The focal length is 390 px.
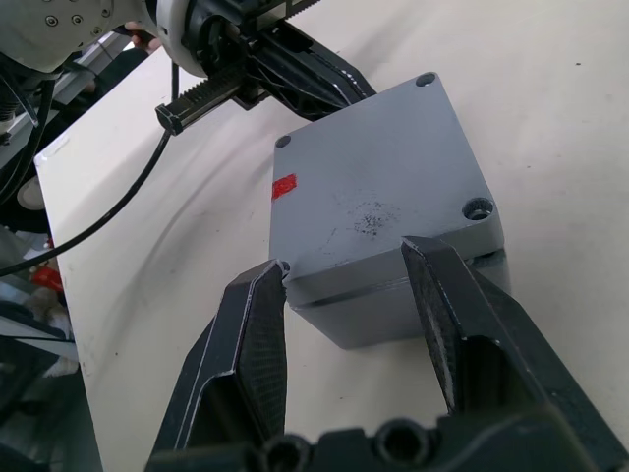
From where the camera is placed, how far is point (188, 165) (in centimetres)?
27.5

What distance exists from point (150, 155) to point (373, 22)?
0.659 ft

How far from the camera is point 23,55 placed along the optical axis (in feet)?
0.643

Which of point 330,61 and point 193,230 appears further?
point 193,230

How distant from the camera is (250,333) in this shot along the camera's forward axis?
0.070 metres

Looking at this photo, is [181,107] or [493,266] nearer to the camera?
[493,266]

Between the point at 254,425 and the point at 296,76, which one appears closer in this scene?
the point at 254,425

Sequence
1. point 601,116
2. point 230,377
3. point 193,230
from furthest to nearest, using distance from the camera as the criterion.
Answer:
point 193,230, point 601,116, point 230,377

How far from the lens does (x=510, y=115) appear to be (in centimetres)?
17.9

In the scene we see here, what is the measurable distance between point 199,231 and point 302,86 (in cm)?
10.8

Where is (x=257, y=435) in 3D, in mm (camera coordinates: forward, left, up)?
(65, 10, -35)

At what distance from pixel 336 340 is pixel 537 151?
0.115 meters

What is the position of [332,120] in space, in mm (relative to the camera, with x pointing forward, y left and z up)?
(140, -6, 41)

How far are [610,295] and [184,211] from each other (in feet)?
0.716

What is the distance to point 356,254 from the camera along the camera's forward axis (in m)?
0.102

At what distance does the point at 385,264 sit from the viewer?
0.333 feet

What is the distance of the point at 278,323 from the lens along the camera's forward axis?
9.1cm

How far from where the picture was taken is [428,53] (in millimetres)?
236

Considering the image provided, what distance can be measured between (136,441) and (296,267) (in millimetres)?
119

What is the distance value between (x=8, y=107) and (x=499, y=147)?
0.855 feet

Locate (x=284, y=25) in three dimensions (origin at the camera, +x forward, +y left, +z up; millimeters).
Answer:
(172, 14, 93)

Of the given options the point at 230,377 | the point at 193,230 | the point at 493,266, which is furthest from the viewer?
the point at 193,230

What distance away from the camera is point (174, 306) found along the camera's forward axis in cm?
20.0
